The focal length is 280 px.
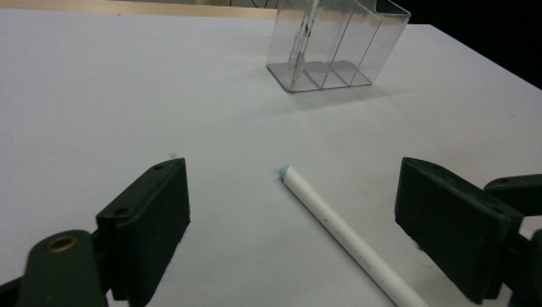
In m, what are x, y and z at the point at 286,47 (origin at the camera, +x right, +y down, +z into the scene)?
(0.016, -0.105, 0.275)

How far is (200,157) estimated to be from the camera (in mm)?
204

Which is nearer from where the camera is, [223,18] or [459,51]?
[223,18]

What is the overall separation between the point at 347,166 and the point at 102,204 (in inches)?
7.00

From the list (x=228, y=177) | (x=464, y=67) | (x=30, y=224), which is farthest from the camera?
(x=464, y=67)

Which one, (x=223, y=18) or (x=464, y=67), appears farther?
(x=464, y=67)

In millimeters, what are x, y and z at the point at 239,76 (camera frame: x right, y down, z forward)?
(-33, -82, 293)

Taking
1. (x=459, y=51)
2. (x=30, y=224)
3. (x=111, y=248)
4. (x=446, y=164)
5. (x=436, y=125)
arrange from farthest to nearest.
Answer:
(x=459, y=51) → (x=436, y=125) → (x=446, y=164) → (x=30, y=224) → (x=111, y=248)

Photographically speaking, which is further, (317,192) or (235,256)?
(317,192)

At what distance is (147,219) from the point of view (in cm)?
6.7

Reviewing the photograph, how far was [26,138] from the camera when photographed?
181mm

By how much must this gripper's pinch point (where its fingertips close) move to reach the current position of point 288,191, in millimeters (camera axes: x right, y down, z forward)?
(3, 19, 87)

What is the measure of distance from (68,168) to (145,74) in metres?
0.120

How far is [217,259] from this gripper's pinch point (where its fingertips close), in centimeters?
7.7

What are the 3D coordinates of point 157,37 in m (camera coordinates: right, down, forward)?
(-0.129, -0.132, 0.314)

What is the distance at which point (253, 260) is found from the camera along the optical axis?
6.27 inches

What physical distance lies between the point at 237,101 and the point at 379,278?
7.25 inches

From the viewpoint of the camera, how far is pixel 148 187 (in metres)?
0.074

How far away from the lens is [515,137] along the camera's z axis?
33.0 centimetres

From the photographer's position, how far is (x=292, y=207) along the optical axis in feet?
0.626

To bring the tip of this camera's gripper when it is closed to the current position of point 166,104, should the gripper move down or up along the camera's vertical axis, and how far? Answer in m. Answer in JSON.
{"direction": "up", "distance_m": 0.050}

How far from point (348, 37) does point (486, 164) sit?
0.622 ft

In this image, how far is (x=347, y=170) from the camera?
22.9 centimetres

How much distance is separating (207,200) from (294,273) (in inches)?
2.76

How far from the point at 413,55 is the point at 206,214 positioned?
43.4 centimetres

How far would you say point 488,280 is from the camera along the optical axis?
0.208 ft

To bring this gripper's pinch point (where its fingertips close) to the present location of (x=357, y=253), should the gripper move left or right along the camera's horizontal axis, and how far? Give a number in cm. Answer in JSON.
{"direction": "right", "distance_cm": 4.3}
